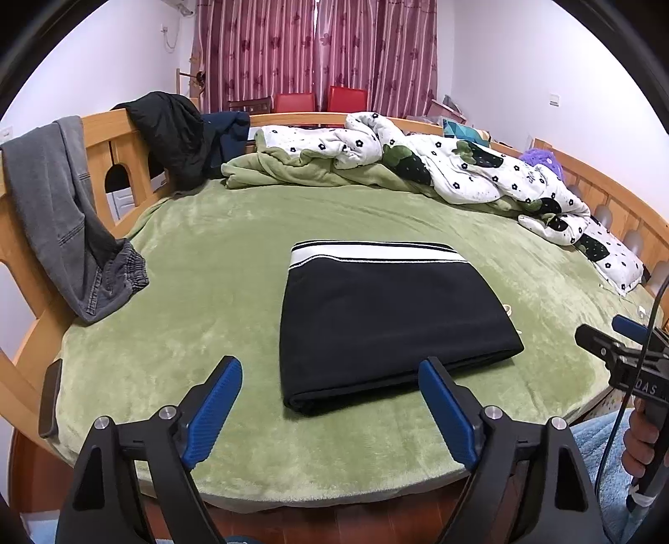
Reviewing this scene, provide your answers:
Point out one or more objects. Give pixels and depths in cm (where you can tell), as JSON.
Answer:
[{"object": "grey trousers", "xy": [62, 218]}, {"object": "green blanket", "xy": [200, 260], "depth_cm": 49.5}]

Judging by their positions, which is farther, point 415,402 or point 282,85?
point 282,85

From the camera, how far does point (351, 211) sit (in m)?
0.695

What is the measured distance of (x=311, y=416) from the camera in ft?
0.867

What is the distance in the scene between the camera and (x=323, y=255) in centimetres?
42.0

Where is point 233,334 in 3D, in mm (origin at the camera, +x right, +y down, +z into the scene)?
(-139, 63, 349)

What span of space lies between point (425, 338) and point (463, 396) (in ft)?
0.776

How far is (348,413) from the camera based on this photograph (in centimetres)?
26.8

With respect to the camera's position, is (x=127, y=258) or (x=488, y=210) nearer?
(x=127, y=258)

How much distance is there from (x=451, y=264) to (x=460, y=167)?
0.621 meters

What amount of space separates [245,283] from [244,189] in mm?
552

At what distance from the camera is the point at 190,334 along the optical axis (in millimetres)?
342

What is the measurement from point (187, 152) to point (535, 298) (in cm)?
113.1

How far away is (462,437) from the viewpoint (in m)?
0.066

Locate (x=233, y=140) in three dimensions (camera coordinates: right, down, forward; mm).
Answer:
(-425, -656, 933)

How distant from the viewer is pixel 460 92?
1729 mm

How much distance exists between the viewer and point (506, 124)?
130.3 centimetres

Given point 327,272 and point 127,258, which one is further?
point 127,258
